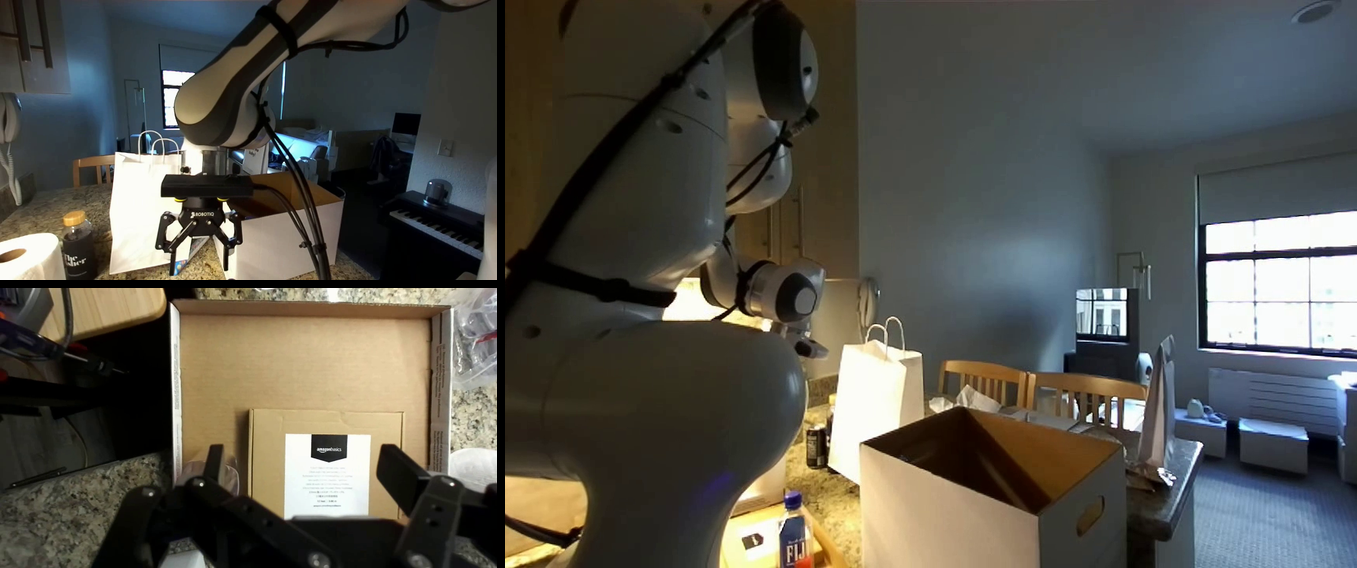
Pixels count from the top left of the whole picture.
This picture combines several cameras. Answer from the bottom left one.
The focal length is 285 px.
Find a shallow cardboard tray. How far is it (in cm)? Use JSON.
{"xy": [310, 357], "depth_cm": 43.7}
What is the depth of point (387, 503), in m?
0.43
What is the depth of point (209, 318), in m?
0.42
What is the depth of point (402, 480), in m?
0.14
